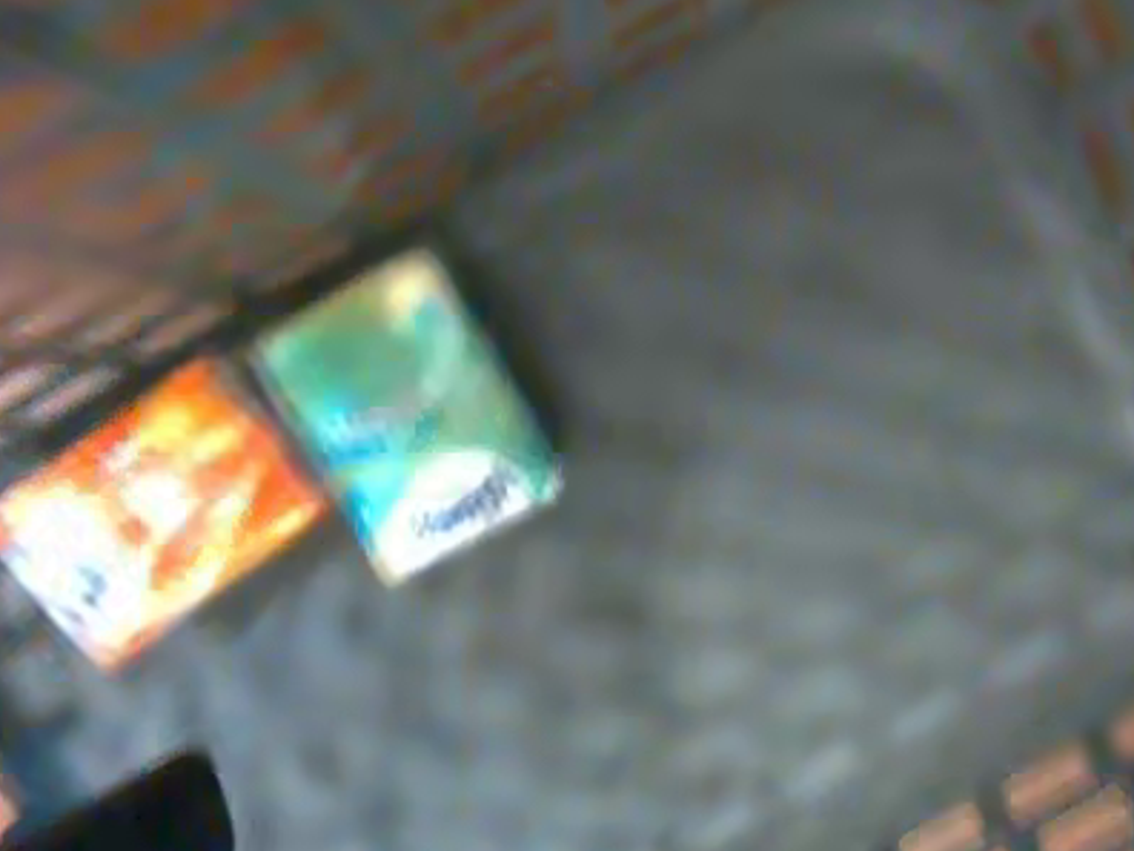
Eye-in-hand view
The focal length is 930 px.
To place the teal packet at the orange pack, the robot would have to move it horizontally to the left in the image.
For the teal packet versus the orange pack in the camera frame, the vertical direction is up.
